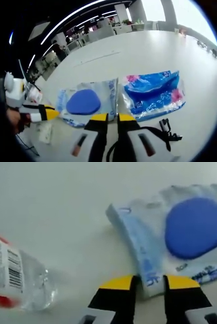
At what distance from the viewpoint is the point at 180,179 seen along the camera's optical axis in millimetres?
187

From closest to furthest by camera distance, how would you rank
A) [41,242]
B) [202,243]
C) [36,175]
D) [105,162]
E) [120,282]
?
[120,282] → [202,243] → [41,242] → [105,162] → [36,175]

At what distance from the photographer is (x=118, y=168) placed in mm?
216

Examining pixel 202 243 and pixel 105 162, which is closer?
pixel 202 243

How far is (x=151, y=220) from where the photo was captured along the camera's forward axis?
155mm

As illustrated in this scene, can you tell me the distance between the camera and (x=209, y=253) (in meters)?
0.13

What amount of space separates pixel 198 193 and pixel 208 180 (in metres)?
0.06

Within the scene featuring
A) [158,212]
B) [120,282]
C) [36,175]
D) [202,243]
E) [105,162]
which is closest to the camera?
[120,282]

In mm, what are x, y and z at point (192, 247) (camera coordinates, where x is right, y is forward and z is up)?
(91, 134, -8)

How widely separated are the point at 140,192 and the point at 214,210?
0.11m

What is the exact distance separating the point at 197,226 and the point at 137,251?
0.262 feet

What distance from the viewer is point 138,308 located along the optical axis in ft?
0.43

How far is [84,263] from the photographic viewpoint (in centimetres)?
16.2

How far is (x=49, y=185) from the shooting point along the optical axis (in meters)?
0.23

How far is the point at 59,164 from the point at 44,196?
0.298ft

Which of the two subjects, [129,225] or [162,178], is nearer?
[129,225]

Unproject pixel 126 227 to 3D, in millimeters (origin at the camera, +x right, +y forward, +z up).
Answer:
(20, 151, 18)

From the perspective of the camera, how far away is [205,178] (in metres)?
0.18

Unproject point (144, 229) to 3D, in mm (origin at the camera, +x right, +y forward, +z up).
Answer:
(40, 151, 15)

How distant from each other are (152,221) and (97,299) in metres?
0.11

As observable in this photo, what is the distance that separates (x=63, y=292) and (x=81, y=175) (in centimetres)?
18.8

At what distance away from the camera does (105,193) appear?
0.20m

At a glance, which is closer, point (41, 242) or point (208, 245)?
point (208, 245)
